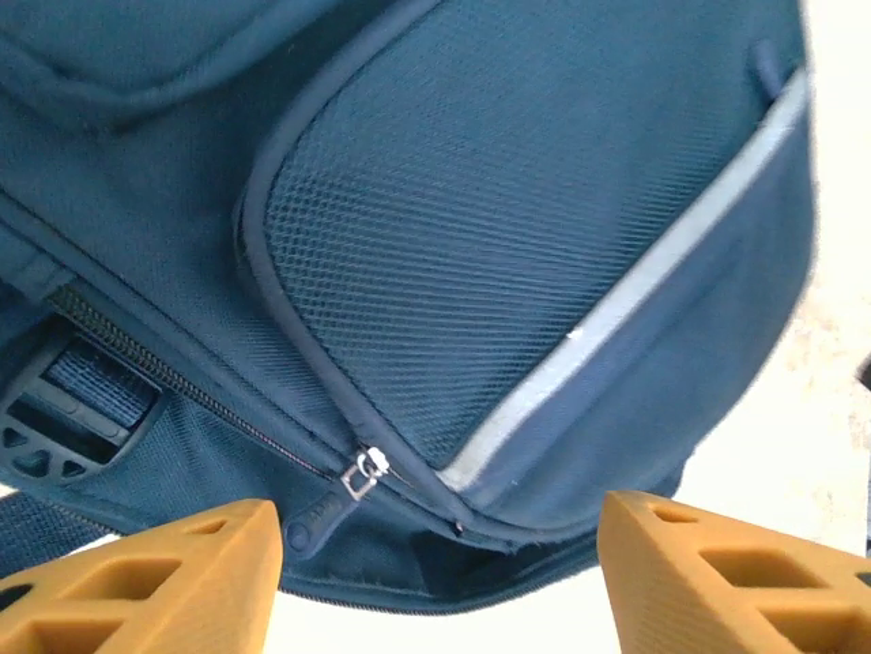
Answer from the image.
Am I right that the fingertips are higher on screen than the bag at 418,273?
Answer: No
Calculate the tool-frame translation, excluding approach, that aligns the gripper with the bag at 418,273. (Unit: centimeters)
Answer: Left 0.4 cm / up 2.5 cm
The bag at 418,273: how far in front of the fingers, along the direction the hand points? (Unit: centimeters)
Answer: Approximately 5.6 cm
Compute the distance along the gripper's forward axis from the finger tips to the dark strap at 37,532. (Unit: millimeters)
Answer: Approximately 42 mm
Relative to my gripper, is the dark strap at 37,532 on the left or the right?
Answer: Left
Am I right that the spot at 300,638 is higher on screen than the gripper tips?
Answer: No
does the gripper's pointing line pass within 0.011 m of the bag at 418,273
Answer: No
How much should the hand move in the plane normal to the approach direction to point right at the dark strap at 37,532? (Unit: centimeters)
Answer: Left 11.7 cm / down 5.1 cm
